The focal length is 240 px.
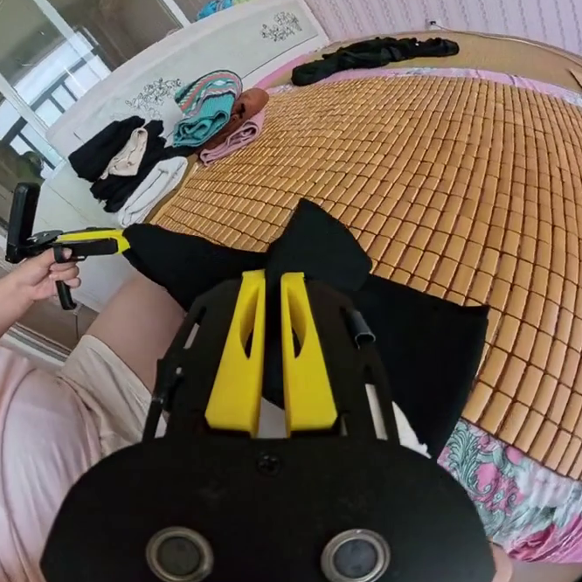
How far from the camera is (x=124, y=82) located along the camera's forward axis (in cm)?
69.5

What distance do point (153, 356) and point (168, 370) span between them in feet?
1.380

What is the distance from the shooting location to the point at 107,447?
235 millimetres

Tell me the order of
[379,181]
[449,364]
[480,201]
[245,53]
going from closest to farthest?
[449,364], [480,201], [379,181], [245,53]

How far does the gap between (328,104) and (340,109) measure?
0.090 m

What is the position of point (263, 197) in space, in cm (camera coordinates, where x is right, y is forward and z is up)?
(-5.8, 49.7, 19.9)

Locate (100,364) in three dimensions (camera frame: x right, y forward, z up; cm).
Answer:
(-32.0, 32.8, -13.3)

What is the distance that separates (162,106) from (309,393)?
1.350 metres

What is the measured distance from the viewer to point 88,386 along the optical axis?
0.291 metres

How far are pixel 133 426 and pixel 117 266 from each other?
1216 millimetres

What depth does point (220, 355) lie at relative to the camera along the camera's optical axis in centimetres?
7.5

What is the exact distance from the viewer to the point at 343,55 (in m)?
0.732

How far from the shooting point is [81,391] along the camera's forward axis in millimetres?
273

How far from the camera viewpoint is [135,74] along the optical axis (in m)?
0.707

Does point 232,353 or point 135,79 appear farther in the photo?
point 135,79

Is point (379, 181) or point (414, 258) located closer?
point (414, 258)

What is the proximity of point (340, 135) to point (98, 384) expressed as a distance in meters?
0.719

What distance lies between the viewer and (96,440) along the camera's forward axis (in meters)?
0.226

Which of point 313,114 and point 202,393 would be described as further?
point 313,114

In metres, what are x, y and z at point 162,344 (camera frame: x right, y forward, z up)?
(-0.250, 0.437, -0.110)

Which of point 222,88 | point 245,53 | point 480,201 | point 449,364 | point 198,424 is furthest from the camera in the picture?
point 245,53

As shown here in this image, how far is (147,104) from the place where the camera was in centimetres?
81.0

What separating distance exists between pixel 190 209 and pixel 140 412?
1.730 feet
